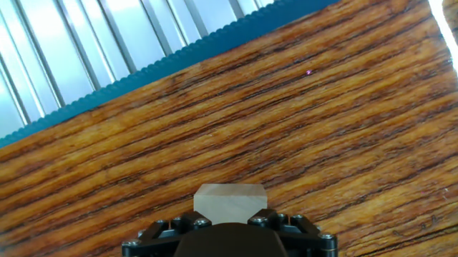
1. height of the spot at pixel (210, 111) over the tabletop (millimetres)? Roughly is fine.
0 millimetres
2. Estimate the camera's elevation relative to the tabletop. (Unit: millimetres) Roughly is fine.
312 millimetres
